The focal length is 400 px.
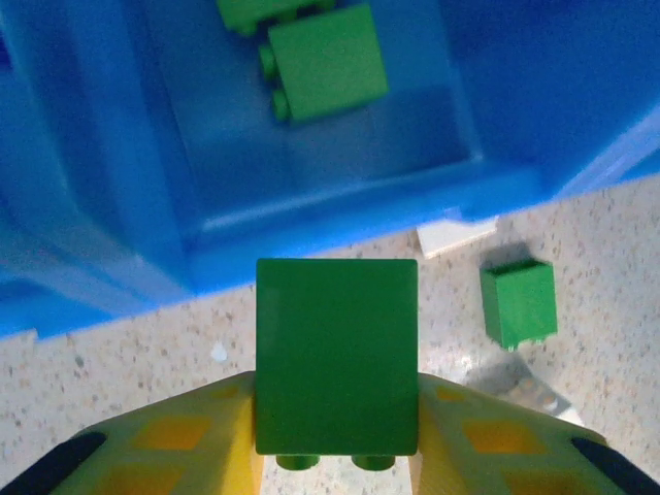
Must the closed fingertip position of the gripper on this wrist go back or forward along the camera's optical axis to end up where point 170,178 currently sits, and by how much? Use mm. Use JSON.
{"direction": "forward", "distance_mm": 45}

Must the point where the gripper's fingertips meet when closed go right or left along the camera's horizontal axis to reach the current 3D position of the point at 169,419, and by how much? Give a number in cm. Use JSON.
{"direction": "left", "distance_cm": 2.9}

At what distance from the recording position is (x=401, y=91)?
0.182 metres

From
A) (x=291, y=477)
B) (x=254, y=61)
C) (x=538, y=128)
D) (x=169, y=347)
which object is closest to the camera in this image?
(x=538, y=128)

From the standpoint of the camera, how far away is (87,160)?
7.9 centimetres

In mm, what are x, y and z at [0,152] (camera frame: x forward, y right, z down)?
(67, -55, -16)

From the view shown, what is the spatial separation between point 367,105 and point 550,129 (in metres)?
0.076

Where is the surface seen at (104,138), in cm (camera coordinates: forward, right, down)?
(9.0, -5.1, -2.4)

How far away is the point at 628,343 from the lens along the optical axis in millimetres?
233

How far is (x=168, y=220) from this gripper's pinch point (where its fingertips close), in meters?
0.074

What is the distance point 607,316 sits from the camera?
227 millimetres

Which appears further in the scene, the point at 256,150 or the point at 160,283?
the point at 256,150

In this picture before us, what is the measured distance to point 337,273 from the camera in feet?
0.266

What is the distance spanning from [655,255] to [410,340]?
0.221 meters

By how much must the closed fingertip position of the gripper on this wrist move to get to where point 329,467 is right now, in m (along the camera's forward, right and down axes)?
(0.123, -0.002, 0.086)

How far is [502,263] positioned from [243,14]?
0.167 metres

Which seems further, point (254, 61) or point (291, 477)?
point (291, 477)

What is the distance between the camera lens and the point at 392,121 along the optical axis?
0.601 feet

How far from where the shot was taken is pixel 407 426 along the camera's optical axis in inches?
3.13

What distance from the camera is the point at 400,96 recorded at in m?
0.182

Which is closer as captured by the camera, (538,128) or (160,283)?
(160,283)

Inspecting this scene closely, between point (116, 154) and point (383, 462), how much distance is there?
9.1 centimetres

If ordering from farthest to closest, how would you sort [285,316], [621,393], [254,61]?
[621,393] → [254,61] → [285,316]

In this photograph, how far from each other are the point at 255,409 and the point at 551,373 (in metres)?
0.211

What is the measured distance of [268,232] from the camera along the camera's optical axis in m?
0.135

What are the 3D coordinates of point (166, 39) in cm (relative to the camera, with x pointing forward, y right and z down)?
(16.3, -6.7, -8.5)

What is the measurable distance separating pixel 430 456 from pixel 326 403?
22 mm
